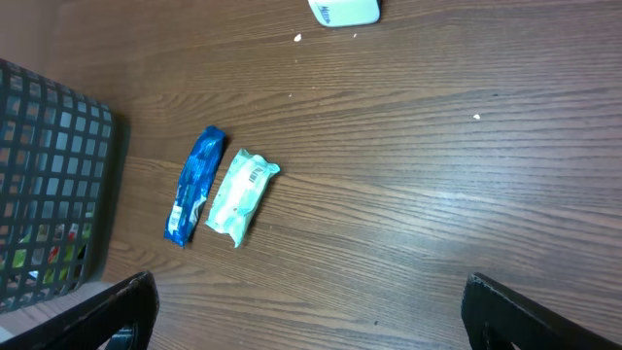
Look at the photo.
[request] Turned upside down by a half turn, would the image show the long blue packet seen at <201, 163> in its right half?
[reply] yes
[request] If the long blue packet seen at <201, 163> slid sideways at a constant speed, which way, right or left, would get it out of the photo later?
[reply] right
